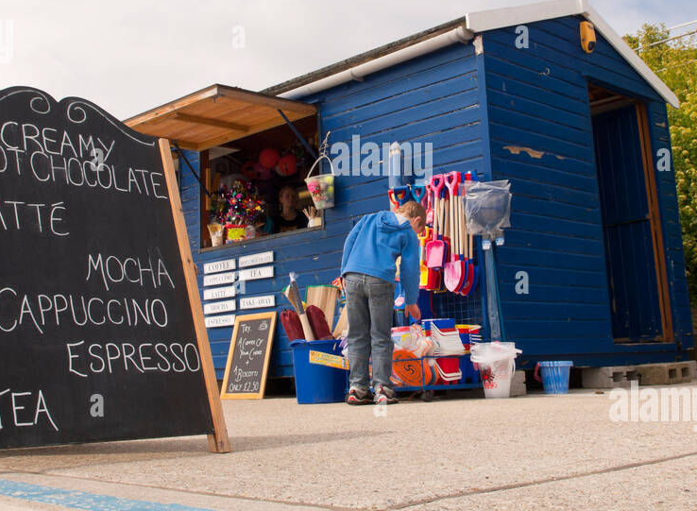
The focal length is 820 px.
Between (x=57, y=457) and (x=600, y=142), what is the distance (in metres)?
9.19

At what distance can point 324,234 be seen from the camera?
30.6 feet

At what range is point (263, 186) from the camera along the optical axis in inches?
446

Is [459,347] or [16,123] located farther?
[459,347]

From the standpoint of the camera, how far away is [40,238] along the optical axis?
11.6 ft

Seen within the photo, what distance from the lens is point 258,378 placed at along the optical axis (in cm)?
975

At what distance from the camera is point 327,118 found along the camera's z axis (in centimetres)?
953

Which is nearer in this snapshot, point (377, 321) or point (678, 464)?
point (678, 464)

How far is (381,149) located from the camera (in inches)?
349

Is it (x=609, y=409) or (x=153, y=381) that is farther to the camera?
(x=609, y=409)

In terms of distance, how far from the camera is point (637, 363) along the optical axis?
947 cm

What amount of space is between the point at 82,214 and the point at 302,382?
176 inches

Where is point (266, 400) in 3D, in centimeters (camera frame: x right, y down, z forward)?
(-92, 163, 944)

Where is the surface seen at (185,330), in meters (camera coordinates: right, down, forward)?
(-0.74, 0.34, 3.80)

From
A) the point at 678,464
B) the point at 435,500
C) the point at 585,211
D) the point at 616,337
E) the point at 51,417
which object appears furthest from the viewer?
the point at 616,337

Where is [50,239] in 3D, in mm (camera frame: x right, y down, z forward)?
(-1277, -72, 3559)

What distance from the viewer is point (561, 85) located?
8.94m

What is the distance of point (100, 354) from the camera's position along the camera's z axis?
138 inches

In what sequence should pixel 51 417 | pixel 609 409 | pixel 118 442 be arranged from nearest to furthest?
pixel 51 417 < pixel 118 442 < pixel 609 409

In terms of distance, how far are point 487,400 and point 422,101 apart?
3286 mm

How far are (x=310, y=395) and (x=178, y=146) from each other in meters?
4.56

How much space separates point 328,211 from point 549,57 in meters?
3.00

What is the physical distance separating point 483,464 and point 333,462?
0.58 meters
